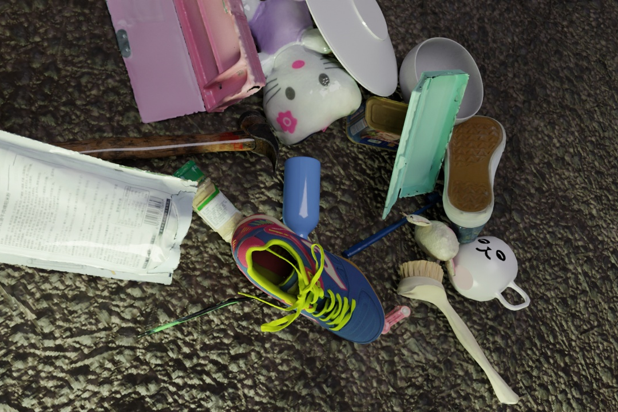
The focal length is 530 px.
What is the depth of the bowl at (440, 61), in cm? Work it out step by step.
Edges: (455, 41), (455, 124)
Real span across the line of sight: about 12.5 cm
Apparent span = 124 - 41 = 83 px
Distance = focal length * real span / apparent span = 530 * 12.5 / 83 = 79.8 cm
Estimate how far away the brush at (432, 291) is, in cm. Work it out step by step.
Edges: (399, 271), (519, 398)
Real span across the line of sight: about 24.7 cm
Apparent span = sqrt((519 - 399)^2 + (398 - 271)^2) = 175 px
Distance = focal length * real span / apparent span = 530 * 24.7 / 175 = 74.8 cm
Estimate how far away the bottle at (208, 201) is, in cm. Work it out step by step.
Edges: (178, 169), (234, 230)
Real span across the line of sight: about 10.2 cm
Apparent span = sqrt((234 - 178)^2 + (230 - 169)^2) = 83 px
Distance = focal length * real span / apparent span = 530 * 10.2 / 83 = 65.1 cm
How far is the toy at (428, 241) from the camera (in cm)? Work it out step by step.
Edges: (404, 216), (454, 264)
Real span across the line of sight: about 9.6 cm
Apparent span = sqrt((454 - 404)^2 + (264 - 216)^2) = 69 px
Distance = focal length * real span / apparent span = 530 * 9.6 / 69 = 73.7 cm
